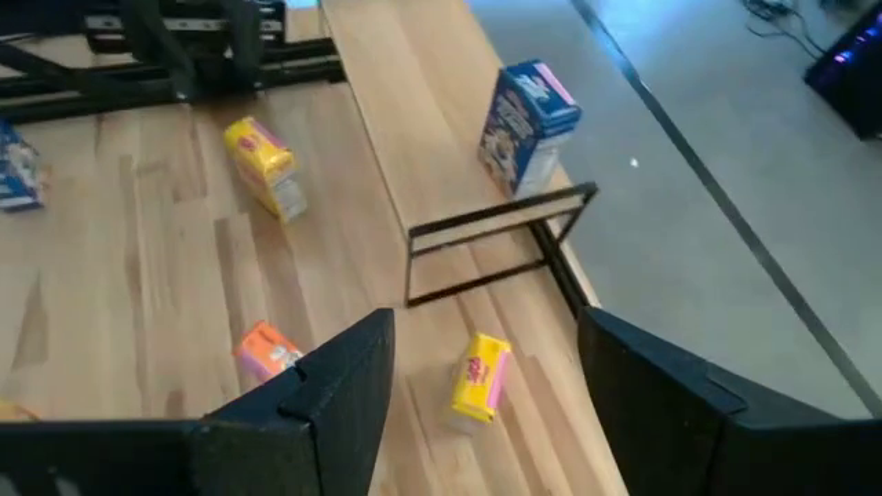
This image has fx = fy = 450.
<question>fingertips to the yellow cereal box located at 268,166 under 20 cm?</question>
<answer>no</answer>
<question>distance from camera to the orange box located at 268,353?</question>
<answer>about 39.2 cm</answer>
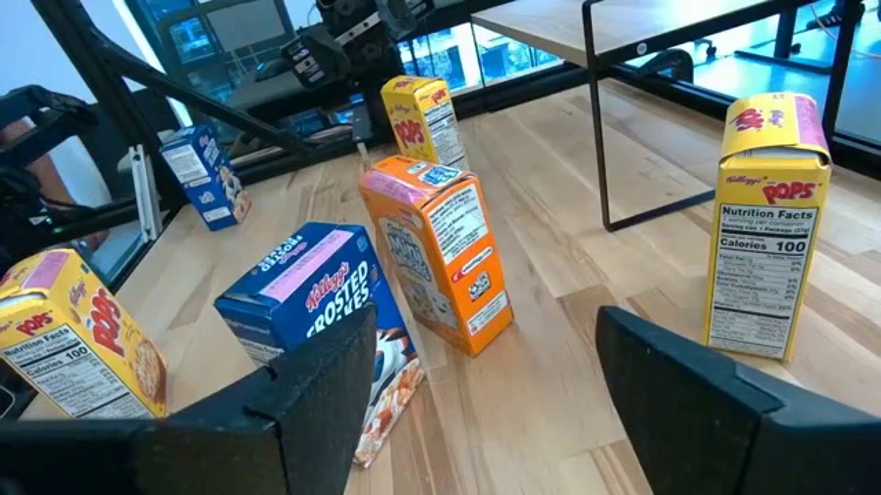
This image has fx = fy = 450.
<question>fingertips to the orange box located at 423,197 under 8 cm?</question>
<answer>no</answer>
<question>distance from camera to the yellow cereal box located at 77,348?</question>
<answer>about 28.1 cm</answer>
